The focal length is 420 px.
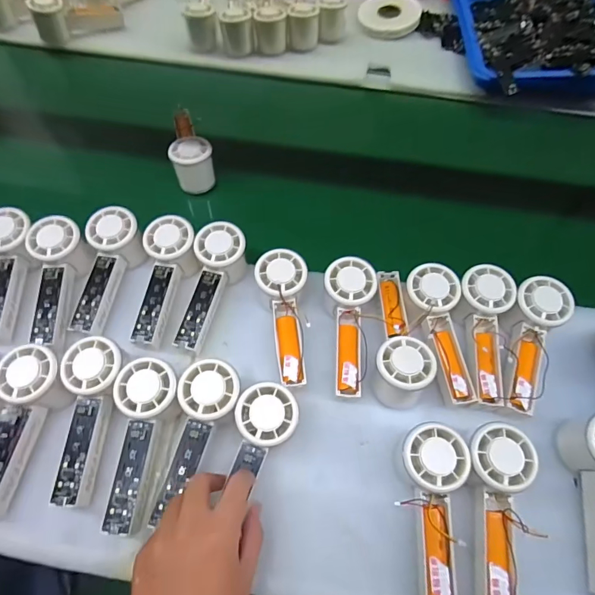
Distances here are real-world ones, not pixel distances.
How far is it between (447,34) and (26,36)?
81.0 cm

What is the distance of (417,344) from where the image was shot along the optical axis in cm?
41.7

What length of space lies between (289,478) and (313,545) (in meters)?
0.062

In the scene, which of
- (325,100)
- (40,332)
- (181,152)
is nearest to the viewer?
(40,332)

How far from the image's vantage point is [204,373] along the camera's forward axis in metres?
0.394

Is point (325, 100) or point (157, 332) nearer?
point (157, 332)

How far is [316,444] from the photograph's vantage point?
42.8 centimetres

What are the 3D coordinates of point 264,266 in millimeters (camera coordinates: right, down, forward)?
(-37, -34, 460)

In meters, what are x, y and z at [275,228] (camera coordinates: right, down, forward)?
(-0.047, -0.151, 0.902)

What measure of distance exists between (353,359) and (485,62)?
23.02 inches

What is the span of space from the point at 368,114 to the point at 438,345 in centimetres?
50.7

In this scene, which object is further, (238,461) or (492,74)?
(492,74)

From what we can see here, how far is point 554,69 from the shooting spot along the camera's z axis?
2.207ft

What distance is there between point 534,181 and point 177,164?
68.1cm

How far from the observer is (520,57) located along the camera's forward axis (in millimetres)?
689

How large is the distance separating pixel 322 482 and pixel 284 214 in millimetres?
601

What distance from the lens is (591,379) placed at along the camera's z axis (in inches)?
17.53

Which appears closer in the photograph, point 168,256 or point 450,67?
point 168,256

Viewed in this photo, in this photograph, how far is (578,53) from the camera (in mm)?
679

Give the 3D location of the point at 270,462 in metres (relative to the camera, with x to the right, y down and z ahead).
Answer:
(-0.027, 0.166, 0.419)

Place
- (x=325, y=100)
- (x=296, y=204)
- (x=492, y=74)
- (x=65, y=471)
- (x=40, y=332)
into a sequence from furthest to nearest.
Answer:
(x=296, y=204)
(x=325, y=100)
(x=492, y=74)
(x=40, y=332)
(x=65, y=471)

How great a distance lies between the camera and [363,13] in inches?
31.72

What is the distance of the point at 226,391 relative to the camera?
0.391 metres
